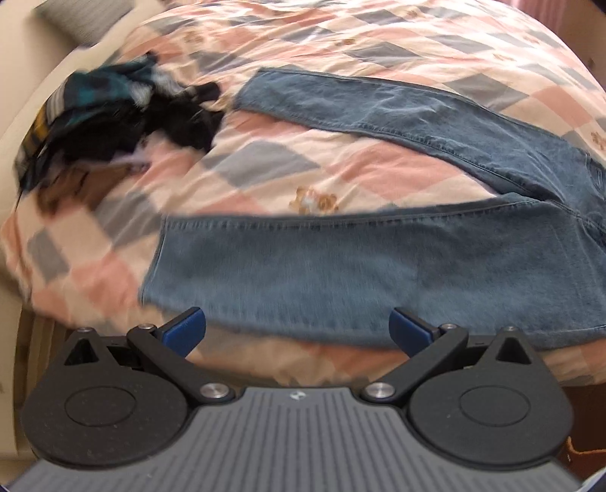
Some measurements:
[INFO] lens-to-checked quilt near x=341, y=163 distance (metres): 0.45
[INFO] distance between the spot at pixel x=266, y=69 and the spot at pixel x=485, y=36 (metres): 0.74
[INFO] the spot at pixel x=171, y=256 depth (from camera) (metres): 0.42
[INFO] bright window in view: false
